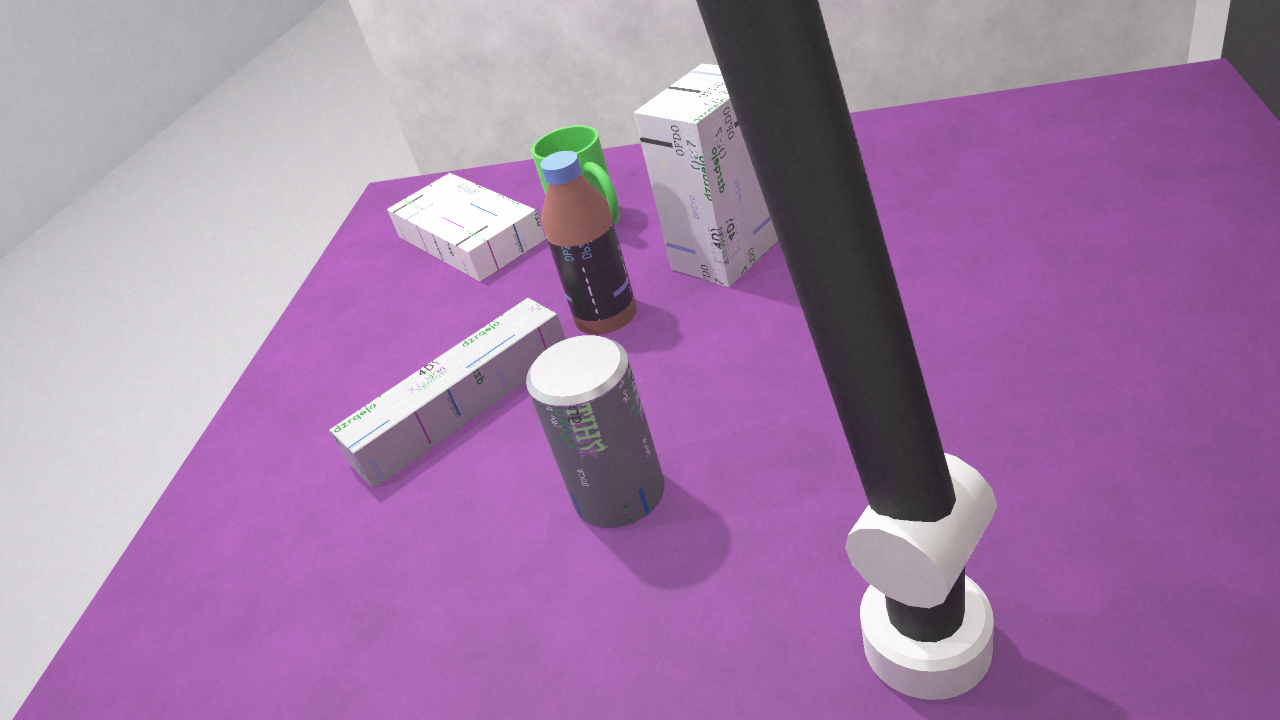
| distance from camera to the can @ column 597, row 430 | 580 mm. |
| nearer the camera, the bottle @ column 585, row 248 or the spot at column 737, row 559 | The spot at column 737, row 559. |
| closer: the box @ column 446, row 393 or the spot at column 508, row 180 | The box @ column 446, row 393. |
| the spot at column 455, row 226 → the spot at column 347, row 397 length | 217 mm. |
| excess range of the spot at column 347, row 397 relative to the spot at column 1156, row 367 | 180 mm. |
